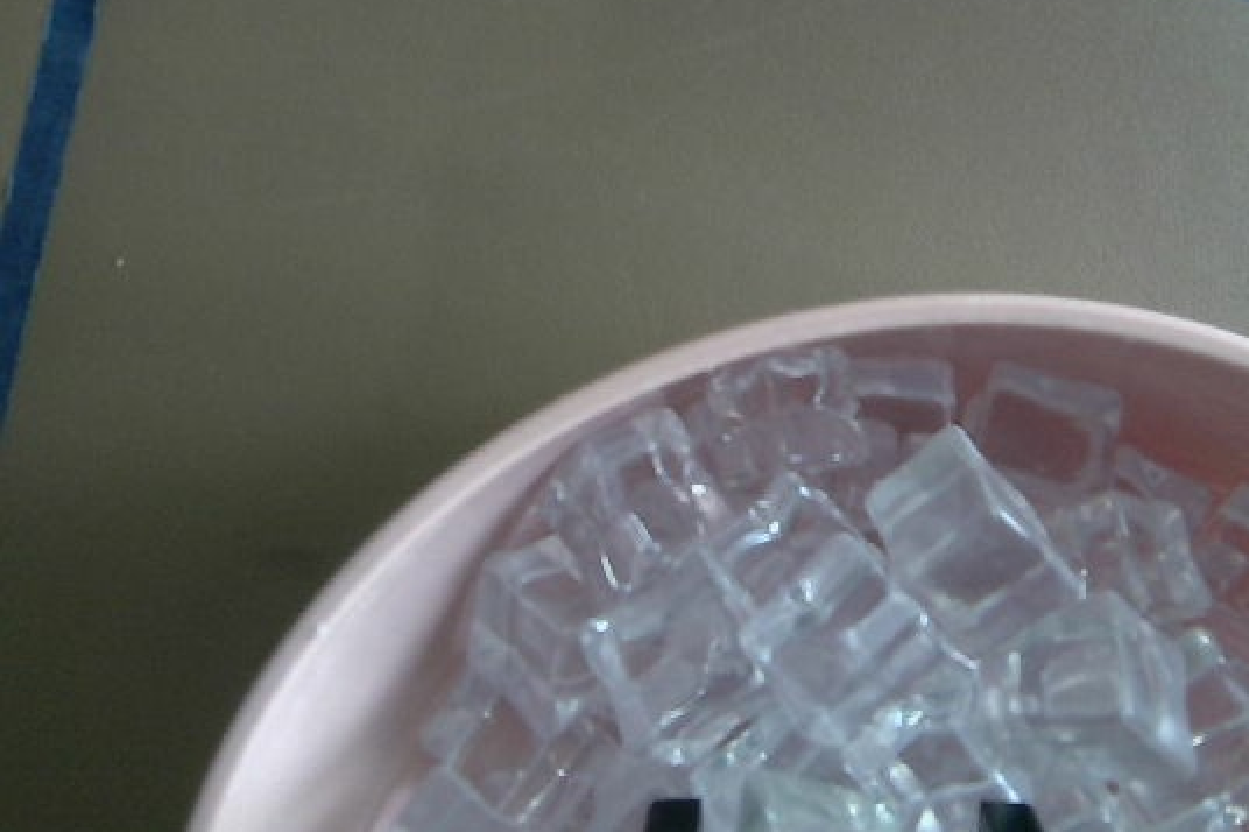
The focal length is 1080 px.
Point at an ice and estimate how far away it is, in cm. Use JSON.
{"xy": [965, 539], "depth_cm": 16.2}
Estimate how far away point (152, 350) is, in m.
0.224
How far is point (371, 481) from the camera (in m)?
0.227
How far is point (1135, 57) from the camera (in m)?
0.220
